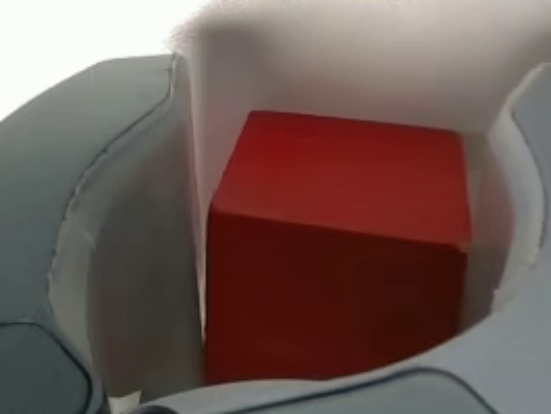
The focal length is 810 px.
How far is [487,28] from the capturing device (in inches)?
5.69

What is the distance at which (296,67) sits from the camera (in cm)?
15.4

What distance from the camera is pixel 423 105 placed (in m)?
0.154

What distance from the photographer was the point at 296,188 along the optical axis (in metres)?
0.132

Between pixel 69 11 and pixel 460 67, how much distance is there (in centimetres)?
7.5

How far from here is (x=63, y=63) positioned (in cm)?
16.1

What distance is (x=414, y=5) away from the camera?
14.4 centimetres

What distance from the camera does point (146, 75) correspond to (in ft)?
0.366

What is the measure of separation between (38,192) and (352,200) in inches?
2.21

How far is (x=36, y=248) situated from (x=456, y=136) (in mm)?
92

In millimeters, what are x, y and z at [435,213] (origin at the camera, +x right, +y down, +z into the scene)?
(24, 1, 129)

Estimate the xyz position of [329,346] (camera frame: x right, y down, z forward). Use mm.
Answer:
(8, 22, 132)

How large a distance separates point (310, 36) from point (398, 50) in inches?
0.63

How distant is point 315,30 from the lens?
0.149m

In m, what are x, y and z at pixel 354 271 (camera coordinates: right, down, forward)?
(0.012, 0.009, 0.125)

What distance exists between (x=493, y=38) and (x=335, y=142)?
3.3 centimetres

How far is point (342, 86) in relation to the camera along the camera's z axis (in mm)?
154
